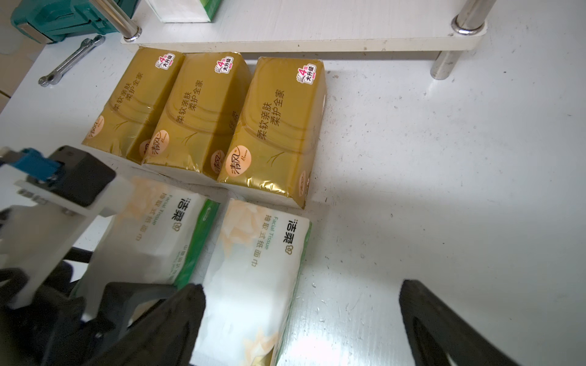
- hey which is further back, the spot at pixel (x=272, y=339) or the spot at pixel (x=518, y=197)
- The spot at pixel (x=518, y=197)
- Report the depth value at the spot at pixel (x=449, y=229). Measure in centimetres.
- Approx. 22.7 cm
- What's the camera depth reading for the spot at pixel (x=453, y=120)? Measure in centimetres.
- Approx. 26.4 cm
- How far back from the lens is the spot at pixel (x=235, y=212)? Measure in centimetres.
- Approx. 21.7 cm
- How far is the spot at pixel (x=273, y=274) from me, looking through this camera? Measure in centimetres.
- Approx. 19.2 cm
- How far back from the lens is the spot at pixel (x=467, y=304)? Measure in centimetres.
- Approx. 20.5 cm
